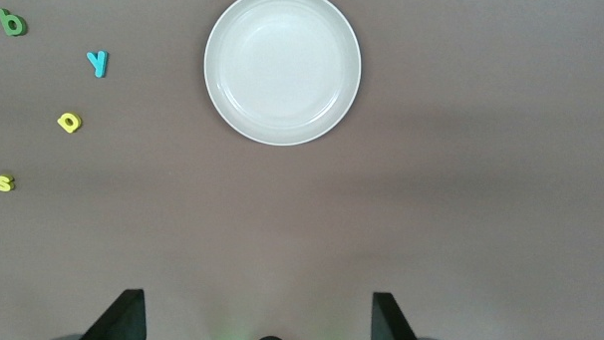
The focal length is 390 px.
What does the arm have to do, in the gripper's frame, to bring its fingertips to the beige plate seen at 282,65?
8 mm right / 143 mm up / 359 mm forward
